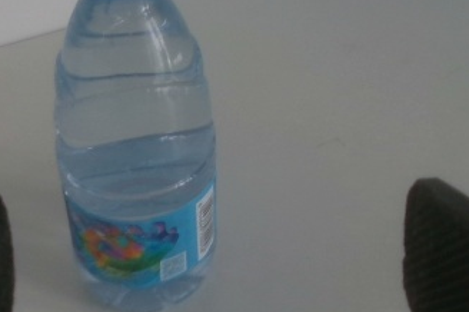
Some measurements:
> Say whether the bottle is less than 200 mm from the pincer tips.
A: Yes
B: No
A
